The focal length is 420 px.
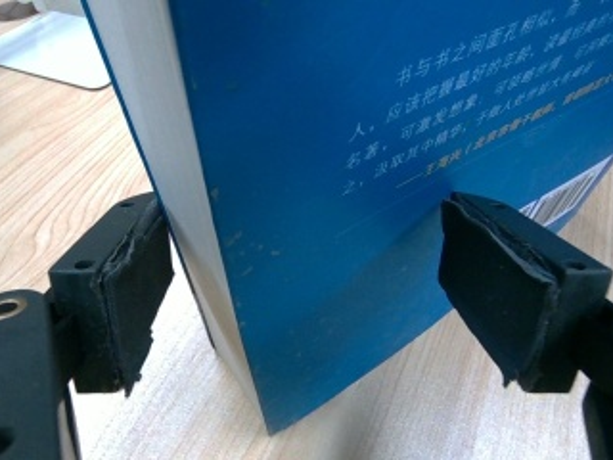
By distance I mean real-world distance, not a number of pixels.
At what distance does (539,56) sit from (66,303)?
10.2 cm

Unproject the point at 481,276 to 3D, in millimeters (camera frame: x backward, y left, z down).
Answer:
(-87, -35, 10)

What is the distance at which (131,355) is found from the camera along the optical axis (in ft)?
0.247

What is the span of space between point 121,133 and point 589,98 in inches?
8.71

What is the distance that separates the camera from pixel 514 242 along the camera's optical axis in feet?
0.265

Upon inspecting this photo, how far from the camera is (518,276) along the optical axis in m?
0.076

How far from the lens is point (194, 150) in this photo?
0.050 m

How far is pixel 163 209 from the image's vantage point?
90 millimetres

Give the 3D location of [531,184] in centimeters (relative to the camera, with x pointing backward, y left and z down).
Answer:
(-12.6, -6.6, -1.3)

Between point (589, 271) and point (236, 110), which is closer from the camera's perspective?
point (236, 110)

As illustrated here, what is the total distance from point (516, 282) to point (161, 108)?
66 mm

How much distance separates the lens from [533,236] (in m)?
0.080

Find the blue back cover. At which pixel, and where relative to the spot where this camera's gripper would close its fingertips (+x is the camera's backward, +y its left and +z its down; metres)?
(408, 144), offset (0.039, -0.016, -0.021)

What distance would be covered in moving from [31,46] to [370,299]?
0.341m

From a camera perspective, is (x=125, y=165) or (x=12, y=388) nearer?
(x=12, y=388)

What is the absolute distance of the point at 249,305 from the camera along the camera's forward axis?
0.246 feet

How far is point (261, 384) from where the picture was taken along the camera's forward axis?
106mm

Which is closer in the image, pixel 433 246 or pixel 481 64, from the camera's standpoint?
pixel 481 64
